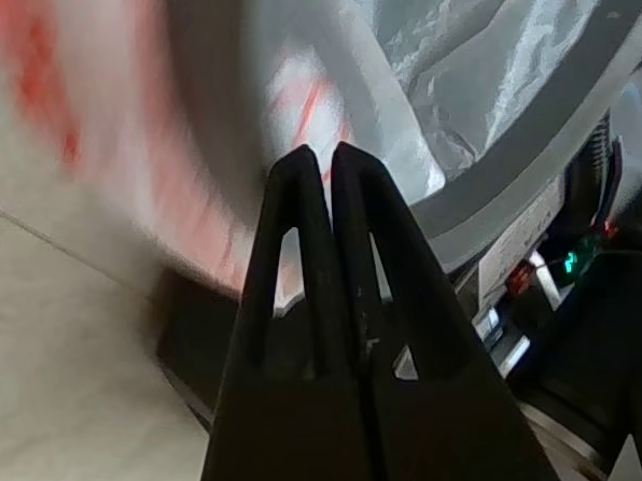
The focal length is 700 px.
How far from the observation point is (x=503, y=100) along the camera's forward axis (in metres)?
0.245

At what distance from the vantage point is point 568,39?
251mm

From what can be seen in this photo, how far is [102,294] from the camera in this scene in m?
0.575

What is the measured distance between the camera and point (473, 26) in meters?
0.236

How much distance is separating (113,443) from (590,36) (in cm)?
63.6

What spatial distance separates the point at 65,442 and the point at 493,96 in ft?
1.884

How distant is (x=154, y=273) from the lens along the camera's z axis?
0.613 meters

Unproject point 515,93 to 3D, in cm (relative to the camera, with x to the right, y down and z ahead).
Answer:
(6.7, -5.2, 24.6)

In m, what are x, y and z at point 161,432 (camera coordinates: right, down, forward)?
(-0.182, 0.215, 0.784)

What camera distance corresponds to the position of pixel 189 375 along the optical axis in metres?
0.612

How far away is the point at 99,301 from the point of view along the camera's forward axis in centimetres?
57.8

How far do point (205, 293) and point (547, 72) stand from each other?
0.418m

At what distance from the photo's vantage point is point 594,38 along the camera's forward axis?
254mm

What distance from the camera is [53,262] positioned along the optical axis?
0.509m

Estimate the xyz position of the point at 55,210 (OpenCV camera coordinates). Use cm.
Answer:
(-19.0, -2.2, 48.2)
